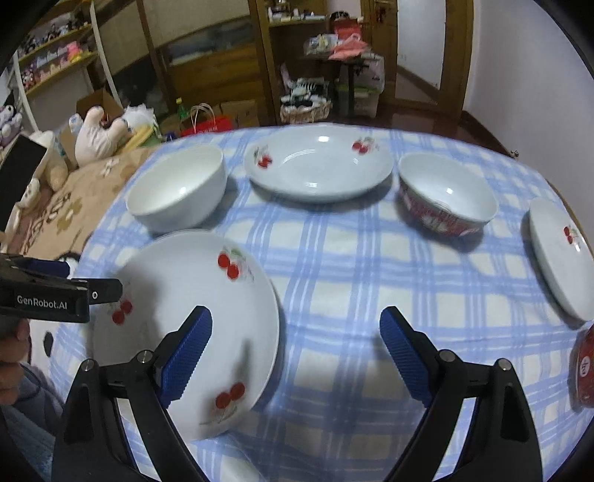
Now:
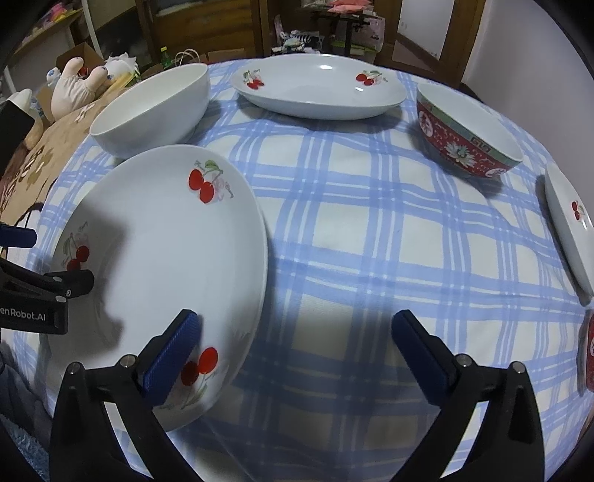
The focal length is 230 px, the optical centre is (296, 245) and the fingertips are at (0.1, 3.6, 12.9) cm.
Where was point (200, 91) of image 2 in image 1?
[219, 177]
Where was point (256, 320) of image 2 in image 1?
[271, 365]
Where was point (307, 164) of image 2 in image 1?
[307, 246]
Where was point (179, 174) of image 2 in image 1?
[209, 255]
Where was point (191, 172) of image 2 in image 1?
[219, 255]
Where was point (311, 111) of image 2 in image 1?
[311, 198]
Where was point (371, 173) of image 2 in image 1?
[357, 251]
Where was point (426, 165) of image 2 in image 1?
[406, 235]
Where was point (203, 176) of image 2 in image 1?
[229, 260]
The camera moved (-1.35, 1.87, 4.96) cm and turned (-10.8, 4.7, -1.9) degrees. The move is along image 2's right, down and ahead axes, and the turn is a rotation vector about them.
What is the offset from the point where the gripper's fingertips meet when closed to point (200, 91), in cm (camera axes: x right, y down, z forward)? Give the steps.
In image 1: (219, 177)
Lens distortion: too large to triangulate
Depth by eye ≈ 15.3 cm
Right of the camera ≈ -8.3 cm
Down from the camera ≈ -13.4 cm
Offset = (right, down, depth) - fingertips = (-8.3, -13.4, 15.3) - (0.1, 3.6, 12.9) = (-8.4, -17.0, 2.4) cm
Would the fingertips close on that exact spot? no
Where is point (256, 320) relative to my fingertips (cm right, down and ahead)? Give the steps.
In image 1: (271, 365)
Lens distortion: too large to triangulate
Depth by eye ≈ 8.9 cm
Right of the camera ≈ -1.6 cm
Down from the camera ≈ 3.1 cm
Offset = (right, down, depth) - fingertips = (-1.6, 3.1, 8.9) - (0.1, 3.6, 12.9) = (-1.7, -0.5, -4.0) cm
Would the fingertips close on that exact spot? maybe
